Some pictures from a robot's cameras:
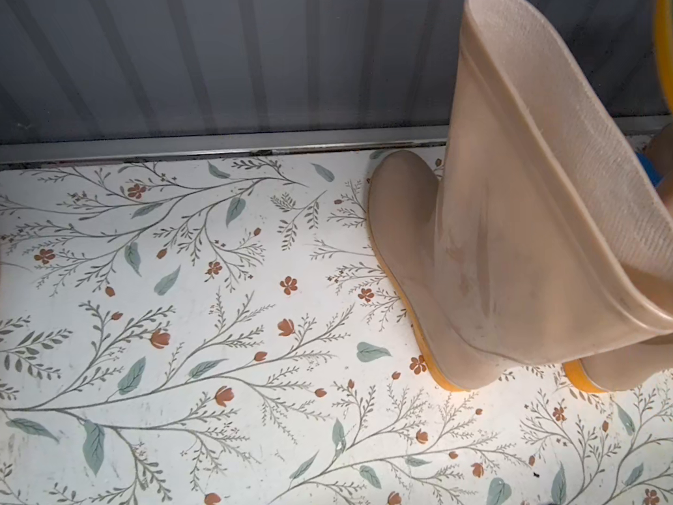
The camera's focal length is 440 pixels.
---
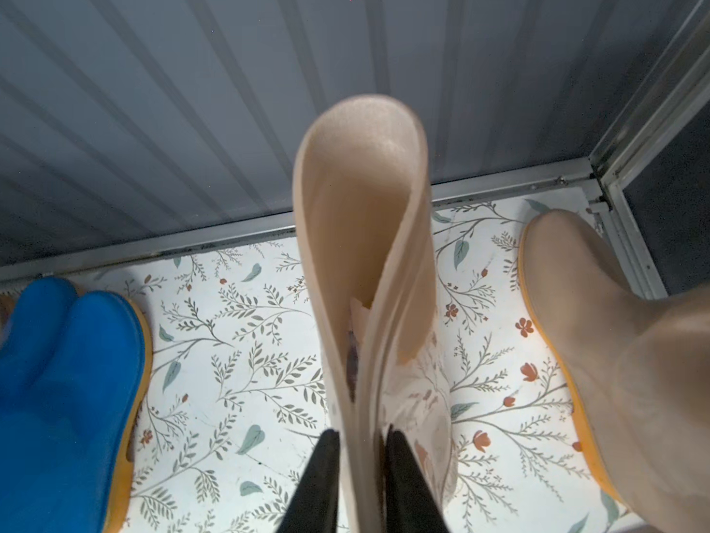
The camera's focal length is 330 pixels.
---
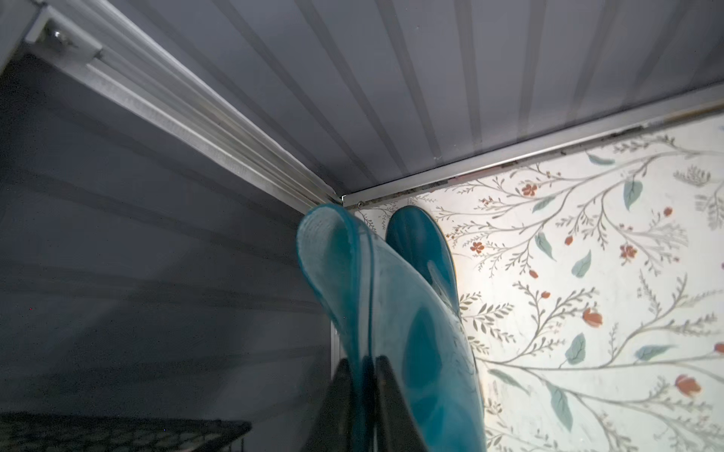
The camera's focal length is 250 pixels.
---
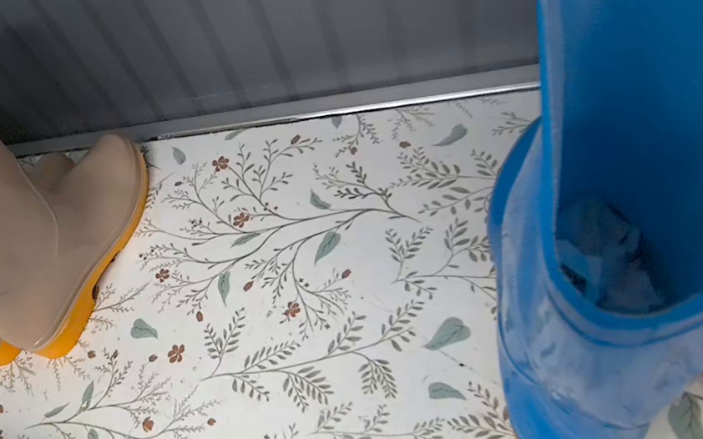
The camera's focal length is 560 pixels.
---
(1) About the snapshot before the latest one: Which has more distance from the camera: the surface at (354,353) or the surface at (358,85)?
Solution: The surface at (358,85)
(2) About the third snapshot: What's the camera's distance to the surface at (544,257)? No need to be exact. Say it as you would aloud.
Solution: Twenty-nine centimetres
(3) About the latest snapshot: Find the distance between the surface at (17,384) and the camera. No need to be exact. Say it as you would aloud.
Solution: Forty-eight centimetres
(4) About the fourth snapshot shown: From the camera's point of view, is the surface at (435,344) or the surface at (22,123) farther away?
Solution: The surface at (22,123)
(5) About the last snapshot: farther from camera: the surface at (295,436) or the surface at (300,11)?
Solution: The surface at (300,11)
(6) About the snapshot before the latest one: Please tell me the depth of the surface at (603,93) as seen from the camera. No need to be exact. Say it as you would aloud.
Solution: Twenty-nine centimetres
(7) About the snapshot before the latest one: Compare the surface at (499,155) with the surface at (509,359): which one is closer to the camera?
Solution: The surface at (509,359)
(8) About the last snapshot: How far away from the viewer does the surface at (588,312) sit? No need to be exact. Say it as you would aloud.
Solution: Fourteen centimetres
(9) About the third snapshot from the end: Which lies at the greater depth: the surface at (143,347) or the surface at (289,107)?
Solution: The surface at (143,347)
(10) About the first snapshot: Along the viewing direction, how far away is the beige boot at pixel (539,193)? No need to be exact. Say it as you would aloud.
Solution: Eighteen centimetres
